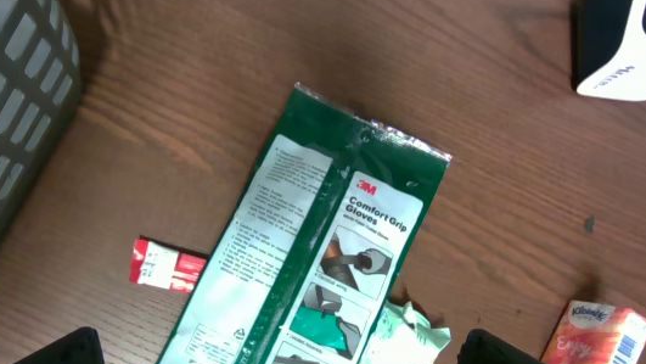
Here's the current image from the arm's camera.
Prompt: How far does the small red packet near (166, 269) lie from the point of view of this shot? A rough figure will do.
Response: 12 in

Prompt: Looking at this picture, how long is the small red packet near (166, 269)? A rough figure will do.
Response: 2 in

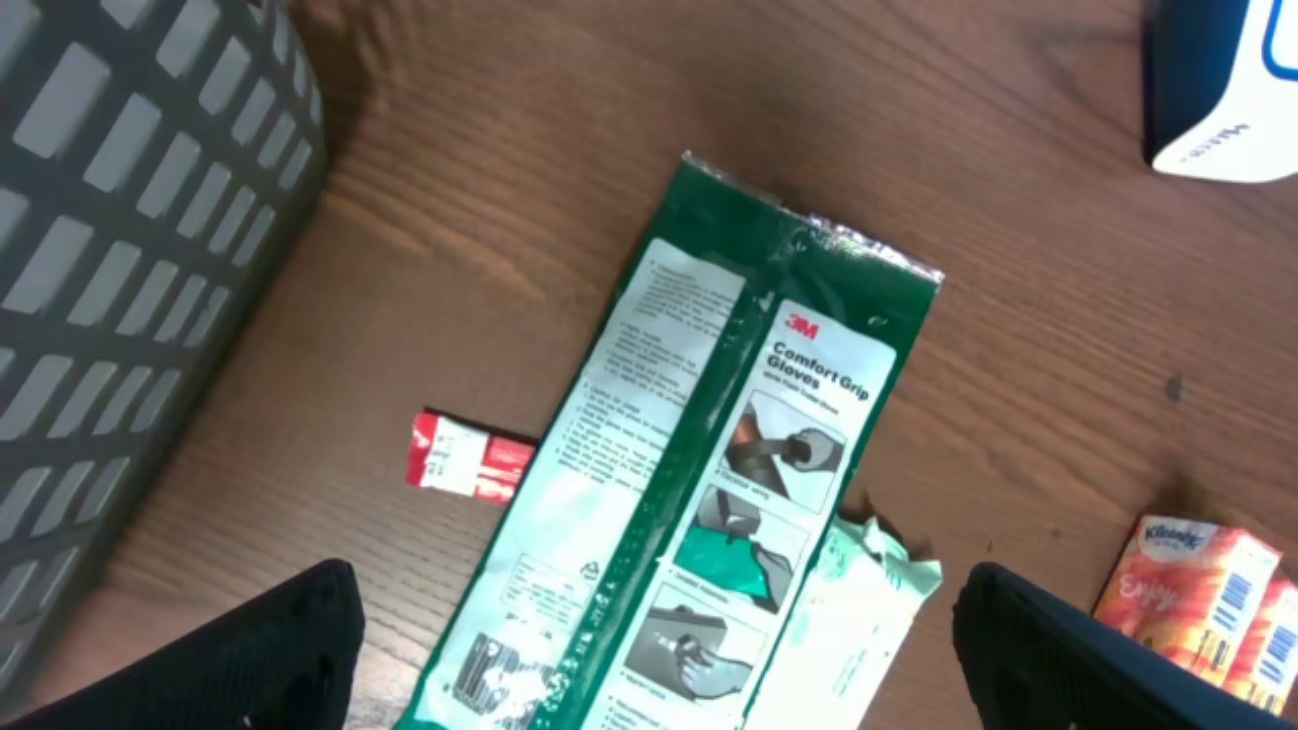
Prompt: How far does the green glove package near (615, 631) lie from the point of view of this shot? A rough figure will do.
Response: 11 in

